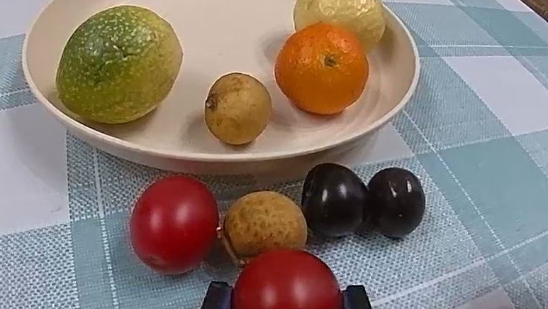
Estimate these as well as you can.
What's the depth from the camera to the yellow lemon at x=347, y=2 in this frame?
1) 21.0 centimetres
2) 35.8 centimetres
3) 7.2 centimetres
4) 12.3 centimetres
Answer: 1) 21.0 centimetres
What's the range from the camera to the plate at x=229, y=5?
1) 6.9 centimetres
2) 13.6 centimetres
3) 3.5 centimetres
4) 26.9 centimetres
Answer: 4) 26.9 centimetres
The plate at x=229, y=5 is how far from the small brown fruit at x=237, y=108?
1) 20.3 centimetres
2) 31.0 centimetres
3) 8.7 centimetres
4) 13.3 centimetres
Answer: 4) 13.3 centimetres
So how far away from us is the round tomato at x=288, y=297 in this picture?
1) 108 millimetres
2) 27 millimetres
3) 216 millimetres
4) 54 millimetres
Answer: 1) 108 millimetres
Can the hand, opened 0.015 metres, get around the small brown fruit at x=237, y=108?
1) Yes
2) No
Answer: 2) No
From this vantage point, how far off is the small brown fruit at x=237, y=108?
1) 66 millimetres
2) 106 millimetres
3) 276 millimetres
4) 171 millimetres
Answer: 4) 171 millimetres
